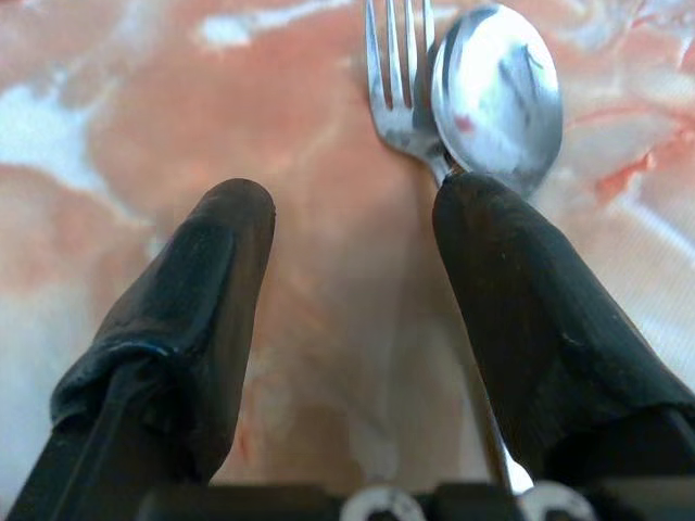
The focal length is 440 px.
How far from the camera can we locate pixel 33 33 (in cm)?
12.8

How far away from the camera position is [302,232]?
11.0 cm

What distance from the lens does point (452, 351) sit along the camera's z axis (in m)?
0.10

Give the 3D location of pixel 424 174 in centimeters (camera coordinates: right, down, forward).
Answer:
(2.3, -2.2, 12.2)

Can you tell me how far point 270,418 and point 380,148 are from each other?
0.254 ft

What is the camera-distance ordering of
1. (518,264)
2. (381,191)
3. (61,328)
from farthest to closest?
(381,191), (61,328), (518,264)

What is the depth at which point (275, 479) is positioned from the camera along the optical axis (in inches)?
3.37

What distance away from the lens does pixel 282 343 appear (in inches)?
3.82

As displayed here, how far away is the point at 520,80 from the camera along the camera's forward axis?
0.12 meters

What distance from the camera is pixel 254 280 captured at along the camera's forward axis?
93 mm

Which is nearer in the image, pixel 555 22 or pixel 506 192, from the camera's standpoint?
pixel 506 192

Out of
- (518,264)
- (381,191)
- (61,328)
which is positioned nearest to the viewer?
(518,264)

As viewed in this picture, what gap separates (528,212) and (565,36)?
0.12 metres

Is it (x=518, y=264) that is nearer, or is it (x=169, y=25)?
(x=518, y=264)

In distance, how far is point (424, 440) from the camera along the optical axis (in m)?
0.09

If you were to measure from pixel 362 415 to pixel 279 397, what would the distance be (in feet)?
0.06

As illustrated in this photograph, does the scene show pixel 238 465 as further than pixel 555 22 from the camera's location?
No

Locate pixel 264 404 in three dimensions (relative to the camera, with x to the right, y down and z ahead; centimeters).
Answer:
(-1.7, 3.2, 9.1)

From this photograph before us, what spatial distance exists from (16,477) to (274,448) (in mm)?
47

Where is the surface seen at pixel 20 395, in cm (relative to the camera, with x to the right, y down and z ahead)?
(-6.4, 2.8, 8.7)

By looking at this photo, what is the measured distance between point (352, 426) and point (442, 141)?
3.15 inches

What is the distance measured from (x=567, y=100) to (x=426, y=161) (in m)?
0.06

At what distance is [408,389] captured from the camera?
96mm
